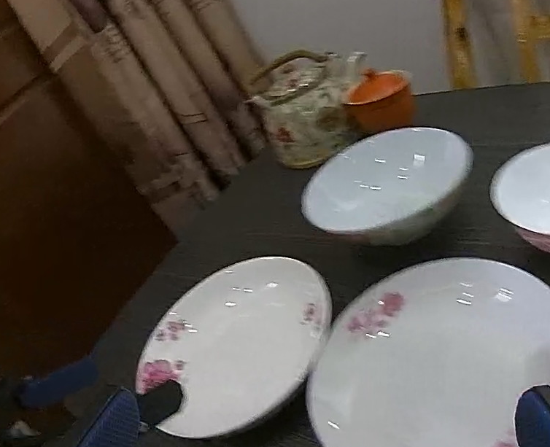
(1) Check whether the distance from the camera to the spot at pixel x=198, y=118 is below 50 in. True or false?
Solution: True
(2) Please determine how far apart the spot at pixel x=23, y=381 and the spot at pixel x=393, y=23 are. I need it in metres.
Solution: 0.814 m
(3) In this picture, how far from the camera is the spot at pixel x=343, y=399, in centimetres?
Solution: 27.5 cm
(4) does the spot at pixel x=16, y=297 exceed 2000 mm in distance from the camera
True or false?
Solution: False
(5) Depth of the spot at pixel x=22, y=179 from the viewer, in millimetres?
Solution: 900 mm
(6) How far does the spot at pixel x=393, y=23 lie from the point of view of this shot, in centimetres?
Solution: 77.4 cm
